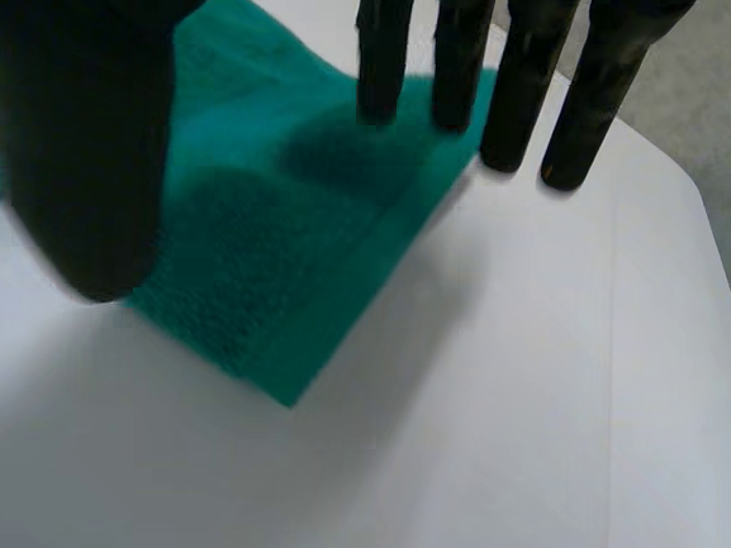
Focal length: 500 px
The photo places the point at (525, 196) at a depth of 0.30 metres.
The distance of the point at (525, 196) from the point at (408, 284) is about 0.13 metres.
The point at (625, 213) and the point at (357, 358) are 0.29 metres apart.
